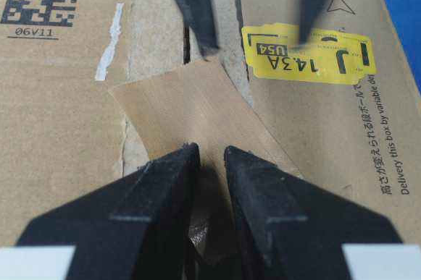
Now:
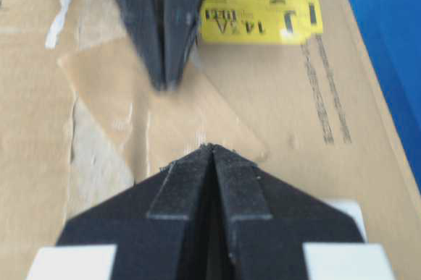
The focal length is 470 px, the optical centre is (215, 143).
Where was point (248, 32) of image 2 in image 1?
[300, 70]
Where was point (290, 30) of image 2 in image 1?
[343, 70]
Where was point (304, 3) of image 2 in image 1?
[356, 42]
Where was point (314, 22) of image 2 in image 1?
[366, 63]
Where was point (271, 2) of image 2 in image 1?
[323, 40]
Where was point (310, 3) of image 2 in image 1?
[362, 43]
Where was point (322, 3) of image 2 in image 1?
[374, 43]
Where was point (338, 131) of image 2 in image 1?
[394, 180]
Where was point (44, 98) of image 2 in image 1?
[94, 134]
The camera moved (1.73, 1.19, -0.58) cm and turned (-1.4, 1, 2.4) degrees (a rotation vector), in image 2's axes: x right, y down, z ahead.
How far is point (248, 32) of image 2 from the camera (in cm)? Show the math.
Match in image 1: (300, 70)
Lens distortion: small
Without the rotation = (300, 70) rotated by (1.4, -1, -2.4) degrees = (289, 55)
Disparity in x = 289 − 248 = 41 px
Pixels from centre = 289 − 215 = 74 px
Depth = (focal length × move right − pixels from centre × move ahead) / disparity = (470 × 1.73 − 74 × (-0.58)) / 41 = (813.1 − (-42.92)) / 41 = 856.02 / 41 = 20.9 cm
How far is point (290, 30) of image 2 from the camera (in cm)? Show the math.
Match in image 1: (343, 70)
Lens distortion: small
Without the rotation = (343, 70) rotated by (1.4, -1, -2.4) degrees = (331, 53)
Disparity in x = 331 − 290 = 41 px
Pixels from centre = 331 − 215 = 116 px
Depth = (focal length × move right − pixels from centre × move ahead) / disparity = (470 × 1.73 − 116 × (-0.58)) / 41 = (813.1 − (-67.28)) / 41 = 880.38 / 41 = 21.5 cm
